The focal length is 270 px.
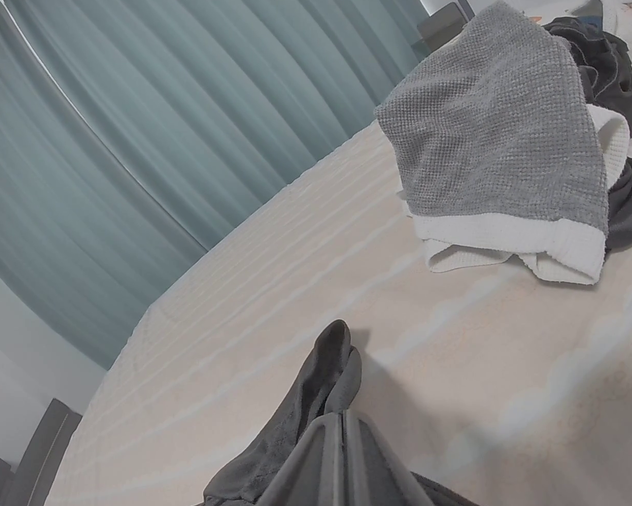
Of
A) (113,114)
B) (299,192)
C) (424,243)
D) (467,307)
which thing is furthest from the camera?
(113,114)

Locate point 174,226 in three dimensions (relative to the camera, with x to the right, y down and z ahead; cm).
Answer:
(-79.8, -15.7, 142.0)

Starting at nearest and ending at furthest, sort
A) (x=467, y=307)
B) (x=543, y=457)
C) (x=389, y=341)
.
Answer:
(x=543, y=457) < (x=467, y=307) < (x=389, y=341)

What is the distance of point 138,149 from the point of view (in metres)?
1.22

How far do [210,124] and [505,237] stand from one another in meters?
1.39

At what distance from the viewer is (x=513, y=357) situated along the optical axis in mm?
108

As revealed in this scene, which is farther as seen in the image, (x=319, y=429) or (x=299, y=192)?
(x=299, y=192)

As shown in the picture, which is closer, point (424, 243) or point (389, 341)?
point (389, 341)

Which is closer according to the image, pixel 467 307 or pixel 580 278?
pixel 580 278

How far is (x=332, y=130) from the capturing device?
1280 mm

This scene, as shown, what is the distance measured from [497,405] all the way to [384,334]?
9.1cm

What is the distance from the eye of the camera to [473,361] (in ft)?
0.40

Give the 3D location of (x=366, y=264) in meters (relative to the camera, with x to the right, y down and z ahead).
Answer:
(0.050, 0.011, 0.263)

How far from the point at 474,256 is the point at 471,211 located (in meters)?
0.03

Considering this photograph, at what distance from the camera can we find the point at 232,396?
0.779 feet

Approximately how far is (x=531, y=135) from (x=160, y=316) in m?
1.01

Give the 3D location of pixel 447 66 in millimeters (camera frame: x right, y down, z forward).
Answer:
(109, -162, 188)

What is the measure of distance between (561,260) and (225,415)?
0.942ft

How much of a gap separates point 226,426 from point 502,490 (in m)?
0.22

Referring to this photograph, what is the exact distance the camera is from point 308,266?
34.6 centimetres

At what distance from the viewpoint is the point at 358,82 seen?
1194mm

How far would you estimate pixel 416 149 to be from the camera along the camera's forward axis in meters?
0.21

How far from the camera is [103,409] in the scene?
54.6 cm
